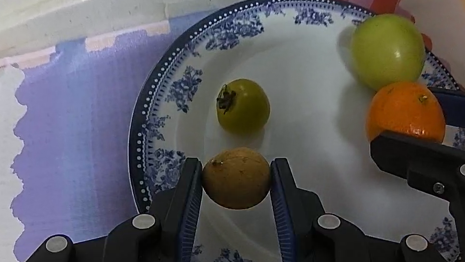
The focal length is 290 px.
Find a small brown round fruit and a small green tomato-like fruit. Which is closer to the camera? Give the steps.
Small brown round fruit: pixel (237, 178), depth ≈ 10.7 cm
Small green tomato-like fruit: pixel (243, 106), depth ≈ 14.5 cm
Depths: 10.7 < 14.5
Closer to the camera: small brown round fruit
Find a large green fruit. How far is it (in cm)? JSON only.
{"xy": [386, 46], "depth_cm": 14.9}
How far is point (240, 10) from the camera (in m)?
0.201
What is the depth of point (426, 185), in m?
0.085
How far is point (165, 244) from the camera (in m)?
0.072
